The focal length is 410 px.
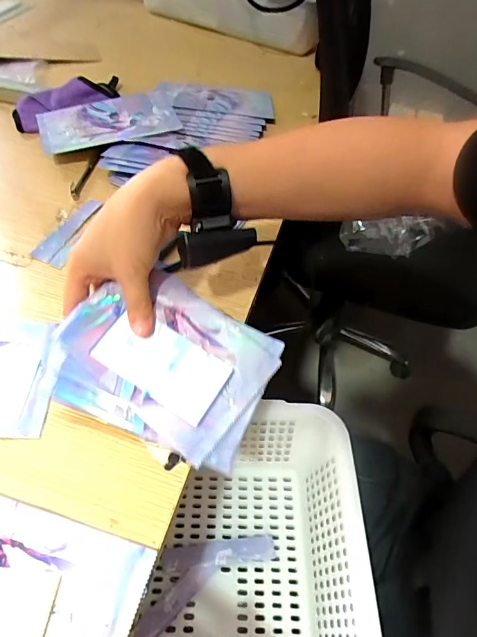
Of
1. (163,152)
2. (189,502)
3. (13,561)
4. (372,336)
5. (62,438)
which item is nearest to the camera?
(13,561)

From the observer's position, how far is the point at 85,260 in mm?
368

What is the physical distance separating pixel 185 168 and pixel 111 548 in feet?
0.979

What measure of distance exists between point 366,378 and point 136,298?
107.0cm

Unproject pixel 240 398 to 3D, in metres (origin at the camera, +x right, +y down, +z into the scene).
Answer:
(0.002, 0.071, 0.369)

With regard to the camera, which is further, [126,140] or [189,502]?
[126,140]

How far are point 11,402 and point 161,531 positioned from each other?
17.7 cm

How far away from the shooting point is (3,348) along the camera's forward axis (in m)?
0.398

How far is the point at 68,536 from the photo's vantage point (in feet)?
1.002

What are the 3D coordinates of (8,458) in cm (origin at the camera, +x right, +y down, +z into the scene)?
(-19.0, 11.5, 34.2)

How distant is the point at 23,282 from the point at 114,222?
166 mm

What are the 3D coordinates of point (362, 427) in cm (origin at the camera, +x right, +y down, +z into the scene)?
(37.6, 32.9, 125.6)

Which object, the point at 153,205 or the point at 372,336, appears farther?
the point at 372,336

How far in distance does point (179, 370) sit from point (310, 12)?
830 mm

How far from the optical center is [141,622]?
0.408m

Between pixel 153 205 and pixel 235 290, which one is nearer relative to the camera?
pixel 153 205

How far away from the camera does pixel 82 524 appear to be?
312mm

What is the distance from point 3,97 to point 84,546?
689mm

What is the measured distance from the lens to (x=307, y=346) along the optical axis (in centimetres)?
127.8

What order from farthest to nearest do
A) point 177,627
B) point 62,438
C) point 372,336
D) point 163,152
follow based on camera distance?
point 372,336, point 163,152, point 177,627, point 62,438

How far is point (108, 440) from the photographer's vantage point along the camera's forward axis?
0.357 metres

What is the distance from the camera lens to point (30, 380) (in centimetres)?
38.6

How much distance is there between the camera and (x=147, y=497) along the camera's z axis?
334 mm
